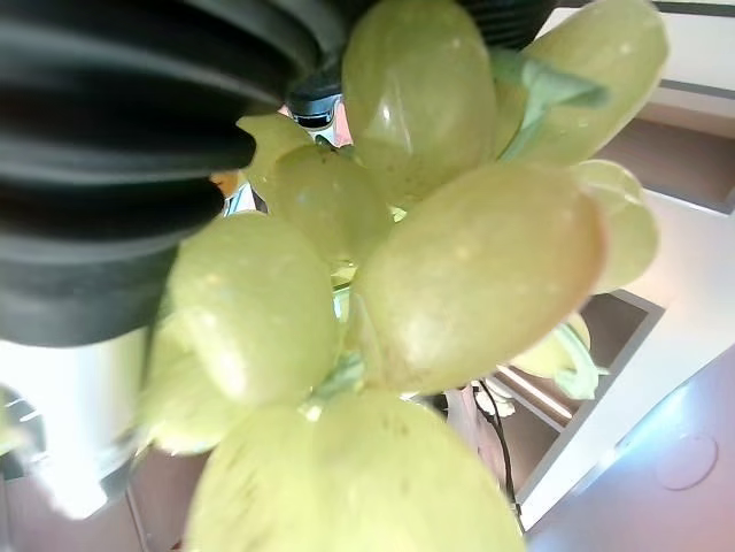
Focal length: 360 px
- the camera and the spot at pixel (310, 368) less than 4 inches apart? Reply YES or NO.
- YES
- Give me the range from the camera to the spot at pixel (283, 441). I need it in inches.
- Depth: 2.6 inches.
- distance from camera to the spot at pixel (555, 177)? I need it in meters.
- Looks like 0.068 meters.
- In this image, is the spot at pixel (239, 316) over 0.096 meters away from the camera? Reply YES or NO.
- NO
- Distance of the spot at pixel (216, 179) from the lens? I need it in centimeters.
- 7.7 centimeters or so.
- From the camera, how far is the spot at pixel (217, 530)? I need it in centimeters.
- About 6.3 centimeters from the camera.
